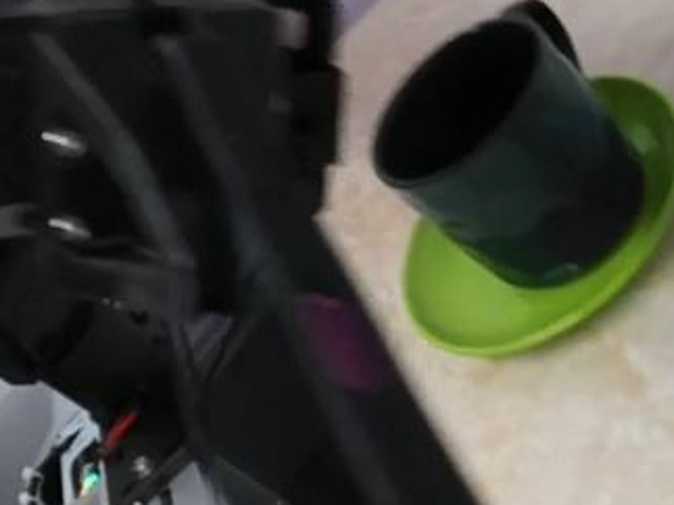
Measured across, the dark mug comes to 0.085 m.
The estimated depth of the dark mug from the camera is 0.389 m.
